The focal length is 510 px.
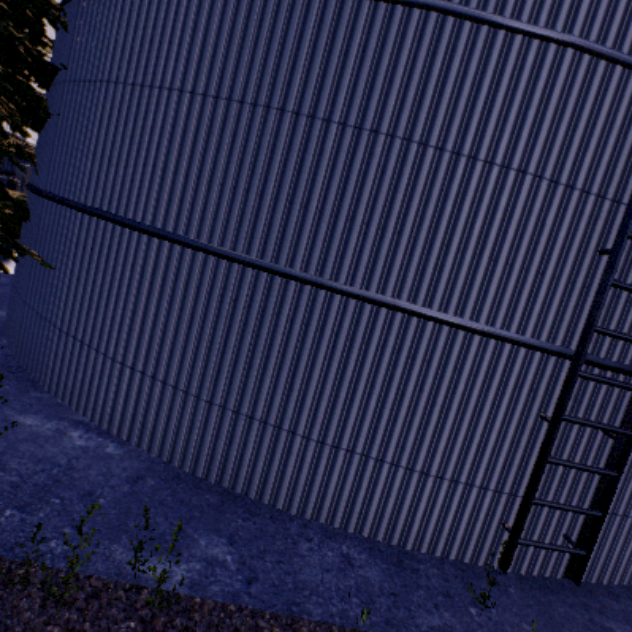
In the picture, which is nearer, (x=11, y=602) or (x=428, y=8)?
(x=11, y=602)

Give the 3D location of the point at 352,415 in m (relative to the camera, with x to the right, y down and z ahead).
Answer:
(0.45, 1.18, 5.88)

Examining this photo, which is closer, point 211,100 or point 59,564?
point 59,564

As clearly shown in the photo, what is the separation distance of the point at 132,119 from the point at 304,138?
2.63 meters

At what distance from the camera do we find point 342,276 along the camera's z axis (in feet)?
19.0

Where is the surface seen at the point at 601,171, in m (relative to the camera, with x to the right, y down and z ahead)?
(3.10, -1.55, 5.33)

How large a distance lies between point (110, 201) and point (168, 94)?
1.66 meters

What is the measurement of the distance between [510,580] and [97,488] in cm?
489

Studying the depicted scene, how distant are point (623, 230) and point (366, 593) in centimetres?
455

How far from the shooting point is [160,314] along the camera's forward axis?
6688mm

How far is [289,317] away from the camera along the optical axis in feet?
19.7

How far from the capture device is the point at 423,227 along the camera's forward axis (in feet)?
18.3

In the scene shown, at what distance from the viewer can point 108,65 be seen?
736 cm

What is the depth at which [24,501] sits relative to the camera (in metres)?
5.18

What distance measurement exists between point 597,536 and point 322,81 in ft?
19.9

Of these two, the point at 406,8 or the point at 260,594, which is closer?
the point at 260,594

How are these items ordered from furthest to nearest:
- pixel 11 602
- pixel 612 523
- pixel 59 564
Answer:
pixel 612 523 > pixel 59 564 > pixel 11 602

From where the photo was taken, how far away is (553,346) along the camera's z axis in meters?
5.57

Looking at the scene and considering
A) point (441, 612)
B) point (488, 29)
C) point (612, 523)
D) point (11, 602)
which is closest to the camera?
point (11, 602)

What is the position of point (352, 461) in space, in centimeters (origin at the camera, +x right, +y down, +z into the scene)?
(45, 175, 593)

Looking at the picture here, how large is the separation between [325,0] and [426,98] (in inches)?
61.8

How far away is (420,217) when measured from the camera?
556 cm

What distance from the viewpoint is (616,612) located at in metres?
5.62
